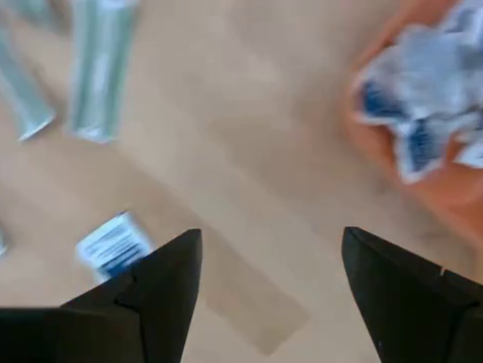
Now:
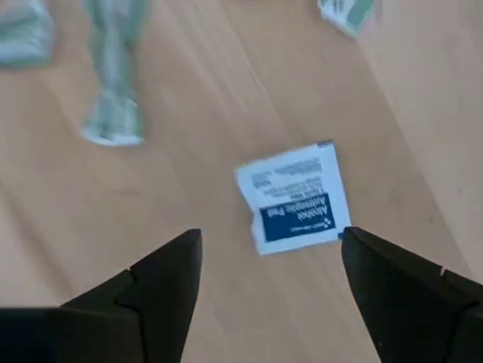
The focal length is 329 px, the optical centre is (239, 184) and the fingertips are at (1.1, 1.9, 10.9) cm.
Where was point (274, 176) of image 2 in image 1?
[100, 243]
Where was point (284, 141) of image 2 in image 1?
[97, 219]
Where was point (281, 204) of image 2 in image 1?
[110, 260]
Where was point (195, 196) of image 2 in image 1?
[56, 271]
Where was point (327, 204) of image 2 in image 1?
[139, 250]
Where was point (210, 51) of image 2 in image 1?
[28, 180]
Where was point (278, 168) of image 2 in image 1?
[101, 237]
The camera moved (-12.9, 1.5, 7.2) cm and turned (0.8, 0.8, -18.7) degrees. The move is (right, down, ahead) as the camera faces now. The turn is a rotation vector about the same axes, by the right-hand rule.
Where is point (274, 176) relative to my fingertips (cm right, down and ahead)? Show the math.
Same point in image 1: (100, 243)
Lens distortion: small
With the camera's turn undone = (100, 243) rotated by (-0.8, -0.8, 18.7) degrees = (82, 199)
Shift in x = 82 − 274 = -192 px
Pixels from centre = 82 − 239 = -157 px
Depth = (focal length × move right − pixels from centre × move ahead) / shift = (329 × (-12.9) − (-157) × 7.2) / (-192) = (-4244.1 − (-1130.4)) / (-192) = -3113.7 / (-192) = 16.2 cm
Right of the camera = (x − centre x) × depth / focal length = (274 − 239) × 16.2 / 329 = 1.7 cm
Down from the camera = (y − centre y) × depth / focal length = (176 − 184) × 16.2 / 329 = -0.4 cm
Offset = (right, down, depth) − fingertips = (1.7, -0.4, 16.2) − (1.1, 1.9, 10.9) = (0.6, -2.3, 5.3) cm
Between the fingers? no
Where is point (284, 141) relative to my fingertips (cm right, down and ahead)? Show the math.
Same point in image 1: (97, 219)
Lens distortion: small
With the camera's turn undone = (97, 219) rotated by (-0.8, -0.8, 18.7) degrees = (87, 175)
Shift in x = 87 − 284 = -197 px
Pixels from centre = 87 − 239 = -152 px
Depth = (focal length × move right − pixels from centre × move ahead) / shift = (329 × (-12.9) − (-152) × 7.2) / (-197) = (-4244.1 − (-1094.4)) / (-197) = -3149.7 / (-197) = 16.0 cm
Right of the camera = (x − centre x) × depth / focal length = (284 − 239) × 16.0 / 329 = 2.2 cm
Down from the camera = (y − centre y) × depth / focal length = (141 − 184) × 16.0 / 329 = -2.1 cm
Offset = (right, down, depth) − fingertips = (2.2, -2.1, 16.0) − (1.1, 1.9, 10.9) = (1.1, -4.0, 5.1) cm
Between the fingers? no
